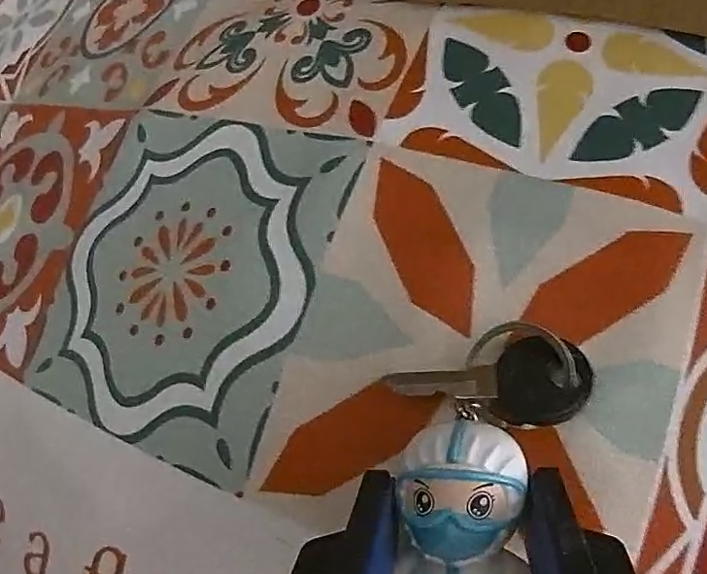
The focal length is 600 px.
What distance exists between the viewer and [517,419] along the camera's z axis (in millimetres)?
122

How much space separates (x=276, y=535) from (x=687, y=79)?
0.543 ft

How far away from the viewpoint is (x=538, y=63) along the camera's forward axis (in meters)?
0.16

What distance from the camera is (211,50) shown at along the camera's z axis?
0.20 meters

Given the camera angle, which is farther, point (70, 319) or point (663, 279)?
point (70, 319)

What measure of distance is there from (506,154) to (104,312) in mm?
126

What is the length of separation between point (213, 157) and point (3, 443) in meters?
0.12

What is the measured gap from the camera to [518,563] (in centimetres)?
10.3

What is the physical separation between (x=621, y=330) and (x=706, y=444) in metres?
0.03

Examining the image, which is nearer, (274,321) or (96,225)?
(274,321)

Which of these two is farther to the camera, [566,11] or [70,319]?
[70,319]

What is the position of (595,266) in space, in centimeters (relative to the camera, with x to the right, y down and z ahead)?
(5.7, -0.5, 13.4)

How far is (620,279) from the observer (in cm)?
13.2

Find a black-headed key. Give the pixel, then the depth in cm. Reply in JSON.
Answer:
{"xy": [535, 381], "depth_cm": 12.4}

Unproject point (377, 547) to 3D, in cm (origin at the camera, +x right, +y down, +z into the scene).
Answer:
(0.3, 4.2, 9.0)

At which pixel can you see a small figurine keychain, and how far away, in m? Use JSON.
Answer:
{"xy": [459, 570], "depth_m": 0.102}

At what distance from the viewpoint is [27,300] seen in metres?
0.19

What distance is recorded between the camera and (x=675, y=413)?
0.386 ft

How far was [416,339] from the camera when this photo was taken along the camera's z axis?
0.14m
